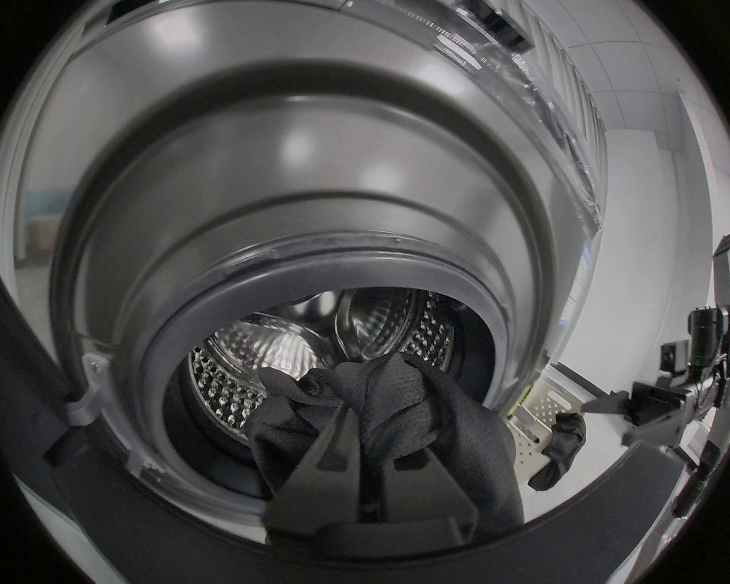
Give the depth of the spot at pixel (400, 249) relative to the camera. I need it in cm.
9.5 cm
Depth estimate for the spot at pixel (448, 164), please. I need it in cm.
8.9 cm
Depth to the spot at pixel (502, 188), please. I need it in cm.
10.2 cm
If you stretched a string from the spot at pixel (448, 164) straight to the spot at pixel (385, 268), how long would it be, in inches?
2.6 in
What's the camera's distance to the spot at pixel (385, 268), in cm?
9.3 cm
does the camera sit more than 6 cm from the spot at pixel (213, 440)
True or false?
True
